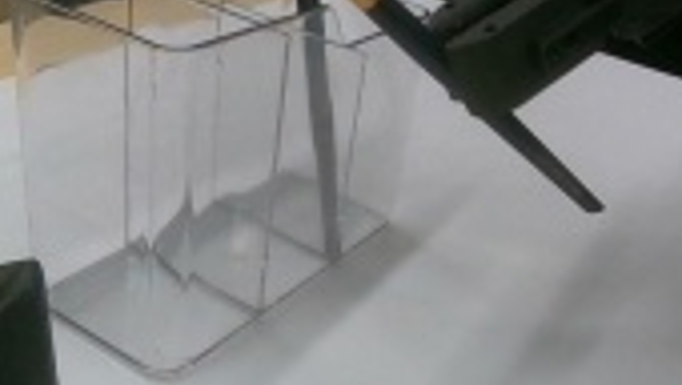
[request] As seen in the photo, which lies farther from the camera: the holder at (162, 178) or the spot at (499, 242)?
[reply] The spot at (499, 242) is further.
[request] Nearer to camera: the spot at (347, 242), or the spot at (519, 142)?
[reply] It looks like the spot at (519, 142) is nearer.
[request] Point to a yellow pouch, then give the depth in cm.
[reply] This photo doesn't show any yellow pouch.
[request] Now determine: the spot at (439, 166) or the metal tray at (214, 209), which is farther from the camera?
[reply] I don't see any metal tray in this image.
